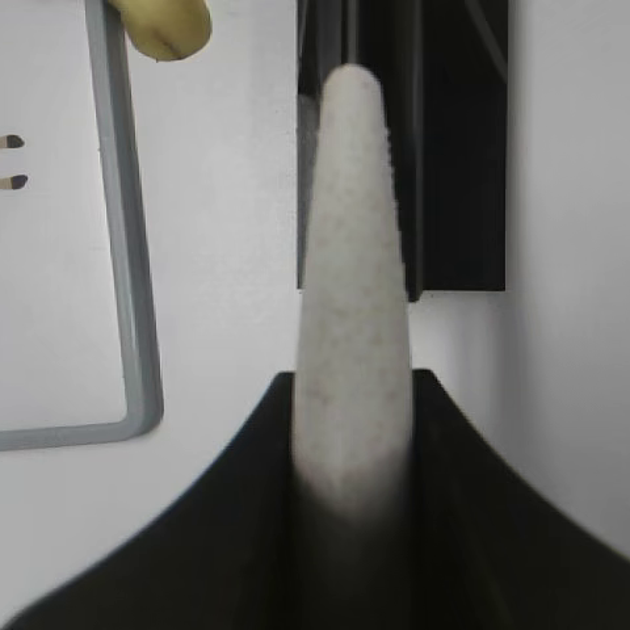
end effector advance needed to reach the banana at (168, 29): 0.171 meters.
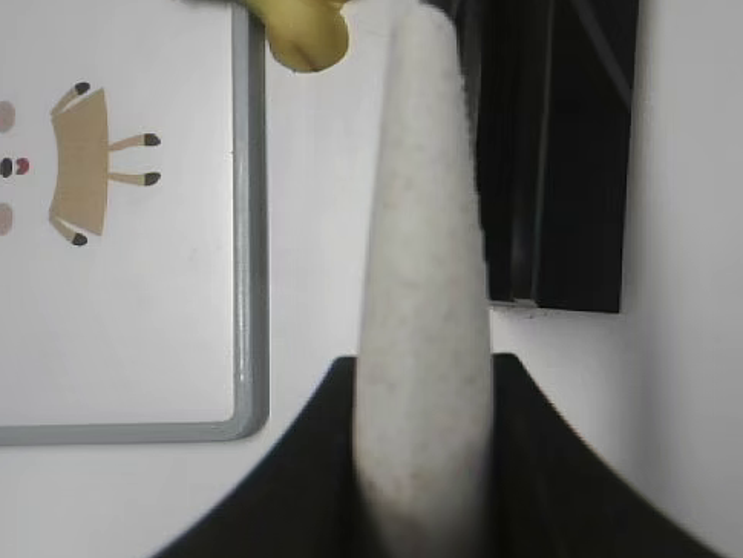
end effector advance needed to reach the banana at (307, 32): 0.214 meters.
